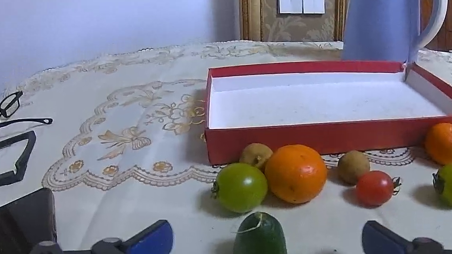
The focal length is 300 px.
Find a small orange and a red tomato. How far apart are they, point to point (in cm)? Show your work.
Small orange: pixel (295, 171), depth ≈ 19.6 cm
Red tomato: pixel (374, 187), depth ≈ 19.8 cm
Offset across the image ≈ 5.8 cm
Depth offset = 19.8 - 19.6 = 0.2 cm
Distance = √(offset across the image² + depth offset²) = √(5.8² + 0.2²) = 5.8 cm
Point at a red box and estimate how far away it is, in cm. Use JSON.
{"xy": [330, 107], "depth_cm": 34.9}
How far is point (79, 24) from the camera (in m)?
0.803
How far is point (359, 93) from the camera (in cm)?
39.1
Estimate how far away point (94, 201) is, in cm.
20.6
